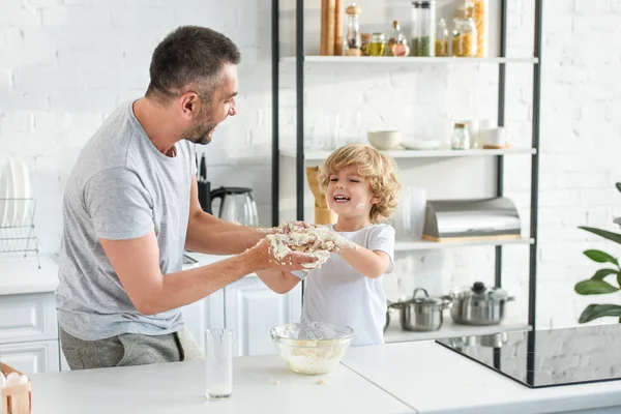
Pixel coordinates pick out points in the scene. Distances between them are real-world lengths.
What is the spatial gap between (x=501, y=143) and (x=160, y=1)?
1597 mm

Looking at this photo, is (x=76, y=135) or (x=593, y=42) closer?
(x=76, y=135)

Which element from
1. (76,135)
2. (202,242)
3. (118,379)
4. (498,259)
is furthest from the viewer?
(498,259)

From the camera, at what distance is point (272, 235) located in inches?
87.1

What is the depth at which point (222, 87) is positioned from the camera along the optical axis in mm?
2244

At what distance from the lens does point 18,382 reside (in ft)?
5.77

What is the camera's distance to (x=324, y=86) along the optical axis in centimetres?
403

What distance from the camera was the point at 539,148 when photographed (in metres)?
4.28

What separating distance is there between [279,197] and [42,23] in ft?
4.07

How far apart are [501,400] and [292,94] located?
2.25 meters

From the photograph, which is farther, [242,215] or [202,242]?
[242,215]

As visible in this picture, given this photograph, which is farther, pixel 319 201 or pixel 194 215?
pixel 319 201

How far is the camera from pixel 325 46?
3779 mm

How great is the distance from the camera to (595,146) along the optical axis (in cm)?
448

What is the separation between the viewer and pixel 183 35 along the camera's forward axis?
87.0 inches

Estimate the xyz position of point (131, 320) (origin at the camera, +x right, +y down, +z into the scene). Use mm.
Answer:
(-463, 294, 2330)

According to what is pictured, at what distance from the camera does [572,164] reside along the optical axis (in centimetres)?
446

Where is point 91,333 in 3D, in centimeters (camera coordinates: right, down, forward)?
(-56, 32, 230)

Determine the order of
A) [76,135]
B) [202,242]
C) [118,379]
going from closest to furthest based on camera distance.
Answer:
1. [118,379]
2. [202,242]
3. [76,135]

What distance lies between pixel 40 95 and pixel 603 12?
269 centimetres

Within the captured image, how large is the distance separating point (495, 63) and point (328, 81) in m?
0.85

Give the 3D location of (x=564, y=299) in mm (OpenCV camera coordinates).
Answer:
(1295, 472, 4582)

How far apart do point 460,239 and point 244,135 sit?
1.06 metres
